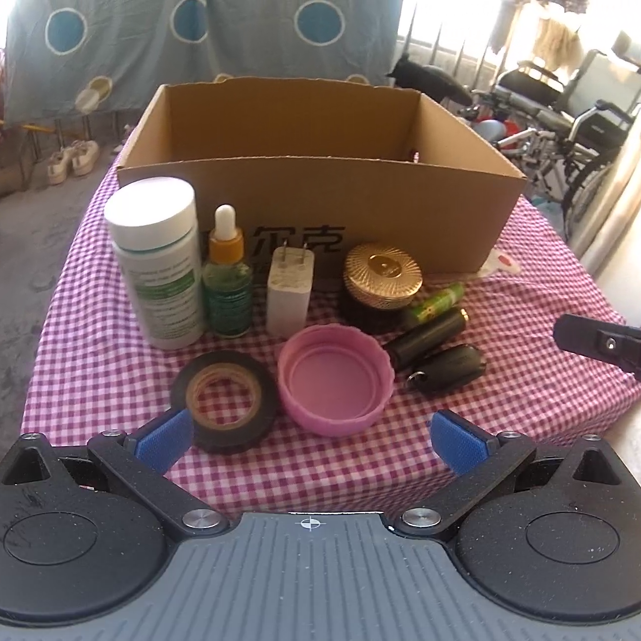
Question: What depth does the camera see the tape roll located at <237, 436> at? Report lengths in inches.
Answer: Approx. 7.7 in.

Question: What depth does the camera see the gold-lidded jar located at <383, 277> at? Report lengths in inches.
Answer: Approx. 9.7 in.

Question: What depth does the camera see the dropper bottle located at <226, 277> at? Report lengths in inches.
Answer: Approx. 8.5 in.

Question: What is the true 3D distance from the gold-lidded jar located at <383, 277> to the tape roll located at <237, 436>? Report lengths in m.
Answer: Approx. 0.138 m.

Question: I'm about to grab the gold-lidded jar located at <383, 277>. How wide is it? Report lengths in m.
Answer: Approx. 0.054 m.

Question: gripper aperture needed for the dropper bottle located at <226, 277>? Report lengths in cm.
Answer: Approx. 3.0 cm.

